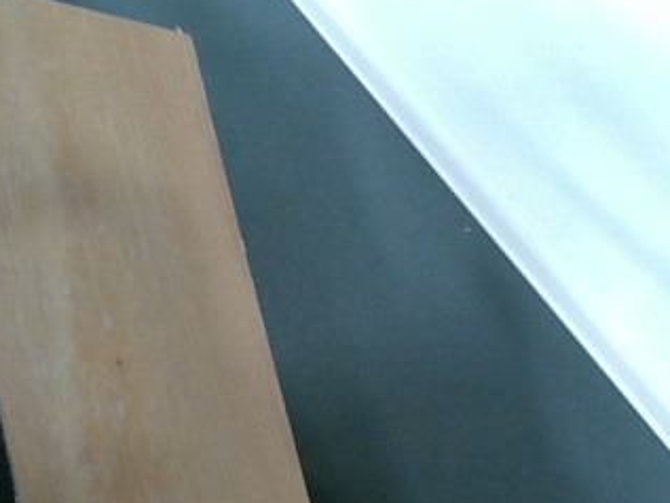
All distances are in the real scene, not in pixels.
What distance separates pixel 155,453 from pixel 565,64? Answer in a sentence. The 3D distance between pixel 155,453 and pixel 565,64 comes to 23.5 cm.
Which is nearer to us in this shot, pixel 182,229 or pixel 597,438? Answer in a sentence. Of pixel 182,229 and pixel 597,438, the camera is closer to pixel 182,229.
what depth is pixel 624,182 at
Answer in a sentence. Looking through the camera, pixel 624,182 is about 31.8 cm away.
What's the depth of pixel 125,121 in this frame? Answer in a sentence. From where the picture was taken, pixel 125,121 is about 20.8 cm away.
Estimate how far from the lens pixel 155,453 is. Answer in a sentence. The camera sees pixel 155,453 at a depth of 17.9 cm.
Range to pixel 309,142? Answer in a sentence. From the viewpoint of this photo, pixel 309,142 is 41.5 cm away.
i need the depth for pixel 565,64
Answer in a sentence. The distance from the camera to pixel 565,64 is 33.1 cm.
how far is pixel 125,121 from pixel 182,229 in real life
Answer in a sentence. The direct distance between pixel 182,229 and pixel 125,121 works out to 3.1 cm.
